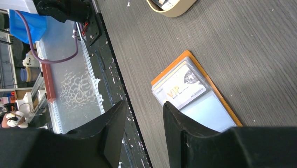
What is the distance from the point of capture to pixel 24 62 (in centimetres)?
289.9

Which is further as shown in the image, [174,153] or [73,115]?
[73,115]

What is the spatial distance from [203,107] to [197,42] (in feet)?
0.361

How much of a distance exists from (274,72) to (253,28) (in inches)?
2.61

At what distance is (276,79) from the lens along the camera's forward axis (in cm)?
19.3

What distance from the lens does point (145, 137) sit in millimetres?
348

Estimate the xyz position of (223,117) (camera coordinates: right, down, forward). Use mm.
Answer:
(115, 47, 225)

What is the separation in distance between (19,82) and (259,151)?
422.3cm

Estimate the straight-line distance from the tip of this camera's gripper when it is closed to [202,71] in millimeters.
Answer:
146

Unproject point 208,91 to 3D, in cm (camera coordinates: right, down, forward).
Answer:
(9.7, 1.0, 24.0)

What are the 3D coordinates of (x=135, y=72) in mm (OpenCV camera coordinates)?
(-26, -31, 358)

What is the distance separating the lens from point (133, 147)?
1.237 feet

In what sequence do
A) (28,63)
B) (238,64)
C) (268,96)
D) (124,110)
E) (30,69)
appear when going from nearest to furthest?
1. (124,110)
2. (268,96)
3. (238,64)
4. (28,63)
5. (30,69)

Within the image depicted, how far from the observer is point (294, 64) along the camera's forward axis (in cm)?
18.1

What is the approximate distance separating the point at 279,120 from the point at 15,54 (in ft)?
9.329

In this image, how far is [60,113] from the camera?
2.200 ft

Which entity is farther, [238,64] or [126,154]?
[126,154]

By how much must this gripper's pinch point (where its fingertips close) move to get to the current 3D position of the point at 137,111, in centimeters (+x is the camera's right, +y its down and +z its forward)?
(-1.8, 4.4, 21.1)

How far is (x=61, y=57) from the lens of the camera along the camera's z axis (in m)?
0.634

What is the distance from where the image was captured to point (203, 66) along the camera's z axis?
253 millimetres

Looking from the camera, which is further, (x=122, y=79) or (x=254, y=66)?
(x=122, y=79)

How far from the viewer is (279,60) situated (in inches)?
7.46

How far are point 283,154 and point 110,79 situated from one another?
16.27 inches

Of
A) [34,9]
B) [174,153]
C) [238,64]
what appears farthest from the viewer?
[34,9]

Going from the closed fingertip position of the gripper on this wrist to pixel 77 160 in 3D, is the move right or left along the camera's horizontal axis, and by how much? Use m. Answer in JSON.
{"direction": "left", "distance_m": 0.021}

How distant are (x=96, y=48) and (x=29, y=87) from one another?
3740 mm

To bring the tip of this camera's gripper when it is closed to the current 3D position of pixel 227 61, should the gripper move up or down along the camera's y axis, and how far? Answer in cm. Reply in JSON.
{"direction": "up", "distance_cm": 5.5}
